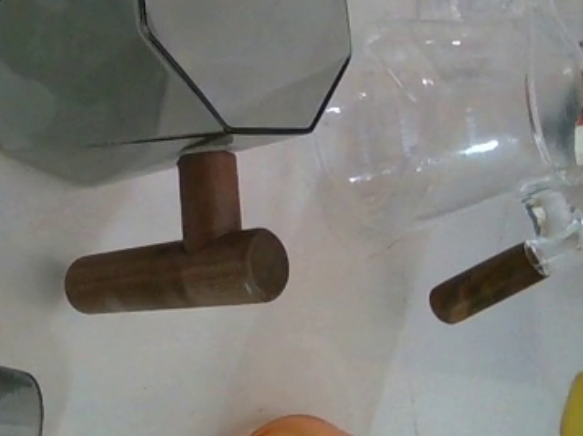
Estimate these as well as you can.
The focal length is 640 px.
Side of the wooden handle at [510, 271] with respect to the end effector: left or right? My answer: right.
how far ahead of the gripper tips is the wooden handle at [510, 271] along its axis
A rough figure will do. Estimated 19 cm.
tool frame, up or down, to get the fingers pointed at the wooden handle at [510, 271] Move the gripper down.
